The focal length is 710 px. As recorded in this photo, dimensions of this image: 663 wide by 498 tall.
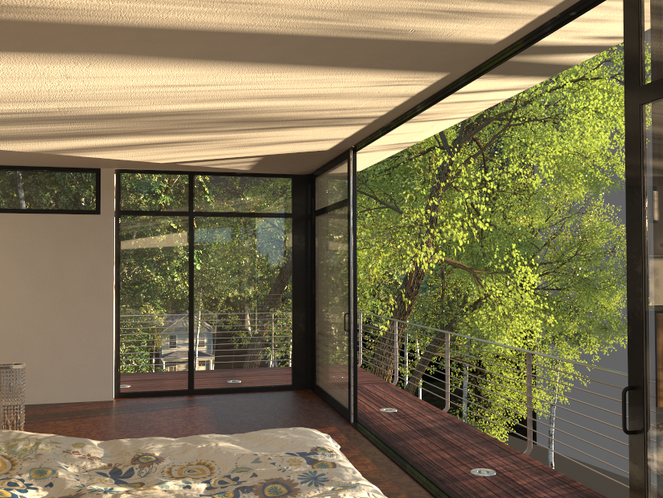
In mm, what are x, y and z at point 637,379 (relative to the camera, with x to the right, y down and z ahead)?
(1072, 455, 2453)

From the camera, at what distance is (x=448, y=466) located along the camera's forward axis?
499 cm

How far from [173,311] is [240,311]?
732 mm

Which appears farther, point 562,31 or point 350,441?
point 350,441

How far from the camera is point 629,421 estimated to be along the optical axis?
2496mm

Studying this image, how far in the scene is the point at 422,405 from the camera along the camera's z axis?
7180 millimetres

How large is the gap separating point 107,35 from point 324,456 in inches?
74.4

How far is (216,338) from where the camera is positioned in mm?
8039

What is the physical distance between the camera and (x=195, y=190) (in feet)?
26.3

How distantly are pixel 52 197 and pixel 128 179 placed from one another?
80 centimetres

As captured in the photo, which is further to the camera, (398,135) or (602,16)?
(398,135)

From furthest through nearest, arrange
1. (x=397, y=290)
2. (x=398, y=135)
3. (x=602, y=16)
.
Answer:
(x=397, y=290)
(x=398, y=135)
(x=602, y=16)

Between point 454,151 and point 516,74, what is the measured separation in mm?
9707

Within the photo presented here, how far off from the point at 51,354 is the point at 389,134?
430cm

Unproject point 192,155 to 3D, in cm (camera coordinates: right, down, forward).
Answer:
(-105, -71, 545)

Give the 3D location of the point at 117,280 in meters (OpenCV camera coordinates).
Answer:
(-2.32, 0.34, 7.81)

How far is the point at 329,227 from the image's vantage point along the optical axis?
732cm

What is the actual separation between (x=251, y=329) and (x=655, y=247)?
6.16 meters

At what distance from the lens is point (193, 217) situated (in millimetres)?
8010

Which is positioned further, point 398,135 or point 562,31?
point 398,135

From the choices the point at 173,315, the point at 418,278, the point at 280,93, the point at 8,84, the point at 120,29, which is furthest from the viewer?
the point at 418,278

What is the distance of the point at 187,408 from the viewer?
7.22 meters

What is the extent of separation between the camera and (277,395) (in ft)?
25.9
